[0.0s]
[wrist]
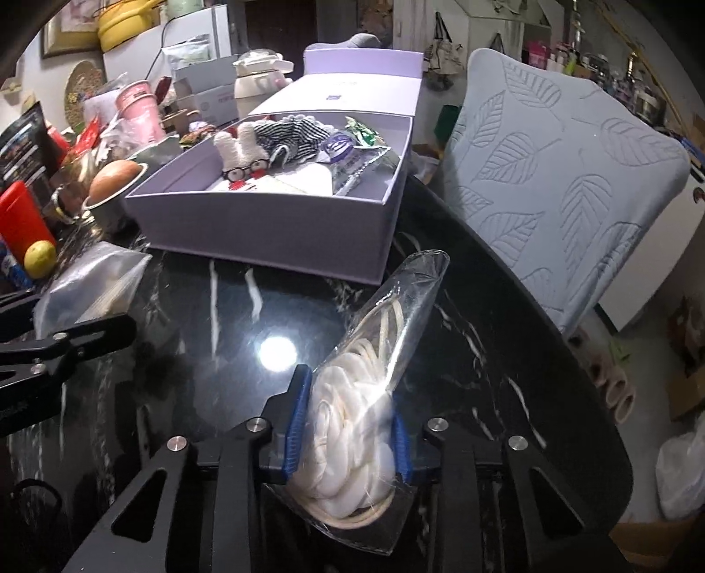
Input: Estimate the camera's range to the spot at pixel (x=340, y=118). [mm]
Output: 278 millimetres
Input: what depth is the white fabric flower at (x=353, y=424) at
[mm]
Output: 86 millimetres
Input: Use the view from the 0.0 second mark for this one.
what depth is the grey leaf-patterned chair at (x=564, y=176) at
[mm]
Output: 275 millimetres
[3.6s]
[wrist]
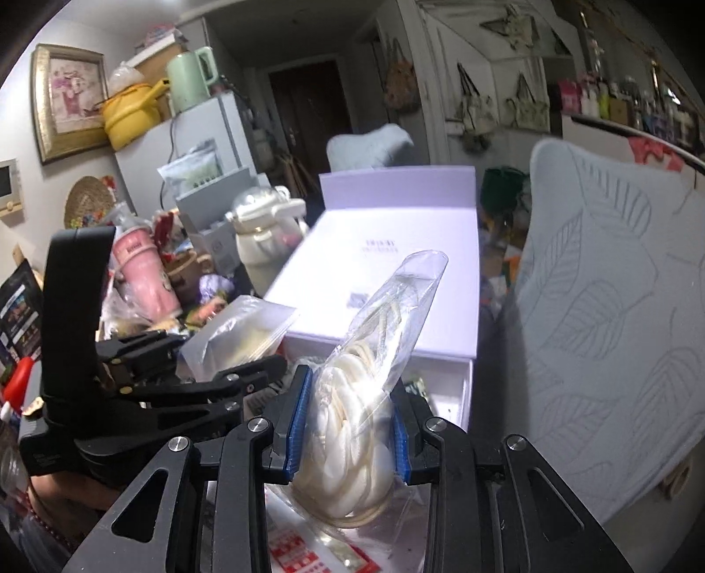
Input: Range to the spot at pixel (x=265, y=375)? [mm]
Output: 156 millimetres
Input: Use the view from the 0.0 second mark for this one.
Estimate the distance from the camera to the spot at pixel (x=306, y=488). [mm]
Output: 80 millimetres
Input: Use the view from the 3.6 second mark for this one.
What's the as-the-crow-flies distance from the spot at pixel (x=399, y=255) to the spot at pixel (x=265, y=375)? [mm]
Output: 193 millimetres
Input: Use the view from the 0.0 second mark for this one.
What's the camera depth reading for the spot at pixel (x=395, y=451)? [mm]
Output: 80 millimetres
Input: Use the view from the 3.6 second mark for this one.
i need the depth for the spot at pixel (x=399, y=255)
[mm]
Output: 287 millimetres
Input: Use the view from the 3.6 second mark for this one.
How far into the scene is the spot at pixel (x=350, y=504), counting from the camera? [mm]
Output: 78 millimetres
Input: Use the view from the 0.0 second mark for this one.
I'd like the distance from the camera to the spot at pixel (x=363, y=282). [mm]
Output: 171 millimetres
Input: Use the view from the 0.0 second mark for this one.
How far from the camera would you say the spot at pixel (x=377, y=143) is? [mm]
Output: 233 millimetres
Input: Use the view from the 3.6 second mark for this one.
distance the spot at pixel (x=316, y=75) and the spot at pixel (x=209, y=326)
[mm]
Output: 3896 millimetres
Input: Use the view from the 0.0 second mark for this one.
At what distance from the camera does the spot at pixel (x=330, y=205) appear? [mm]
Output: 135 millimetres
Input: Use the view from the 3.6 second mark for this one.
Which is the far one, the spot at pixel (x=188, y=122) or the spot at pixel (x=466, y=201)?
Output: the spot at pixel (x=188, y=122)
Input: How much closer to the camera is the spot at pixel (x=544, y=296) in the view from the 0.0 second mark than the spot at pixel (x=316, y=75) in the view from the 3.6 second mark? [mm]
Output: 2315 millimetres
